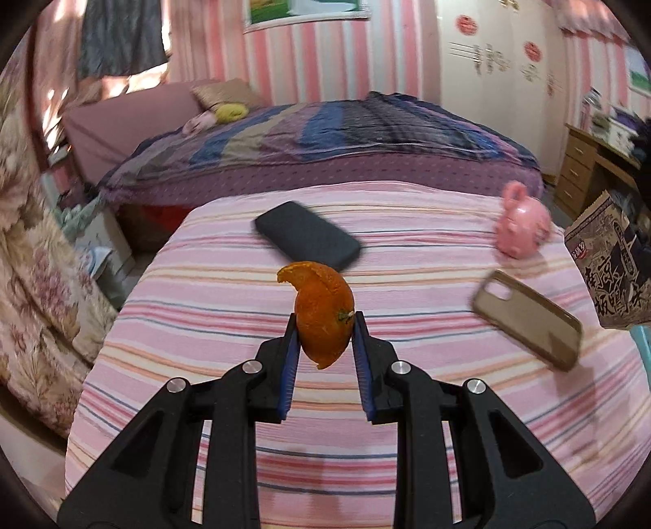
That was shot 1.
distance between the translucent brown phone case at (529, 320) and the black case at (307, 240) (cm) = 28
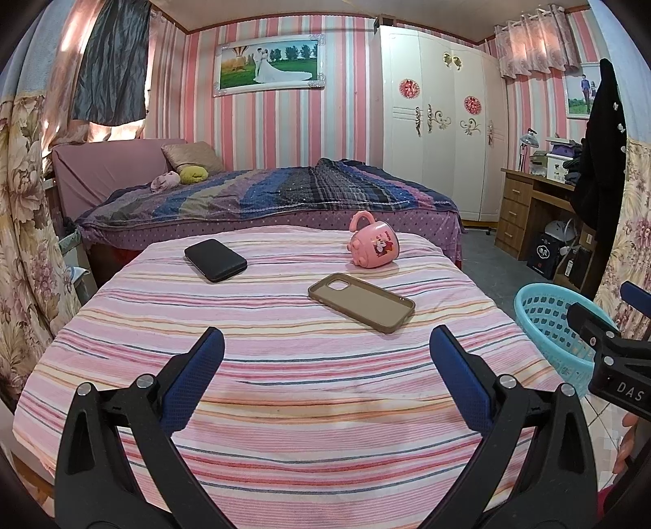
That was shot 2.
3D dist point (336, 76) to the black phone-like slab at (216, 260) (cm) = 287
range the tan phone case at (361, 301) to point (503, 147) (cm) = 298
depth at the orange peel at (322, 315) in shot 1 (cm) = 10
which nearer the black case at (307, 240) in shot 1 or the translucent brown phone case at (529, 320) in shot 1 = translucent brown phone case
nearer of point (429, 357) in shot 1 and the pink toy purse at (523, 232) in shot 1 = point (429, 357) in shot 1
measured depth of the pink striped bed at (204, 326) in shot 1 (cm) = 23
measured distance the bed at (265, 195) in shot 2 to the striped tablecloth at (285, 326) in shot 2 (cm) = 86
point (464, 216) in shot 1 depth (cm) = 34
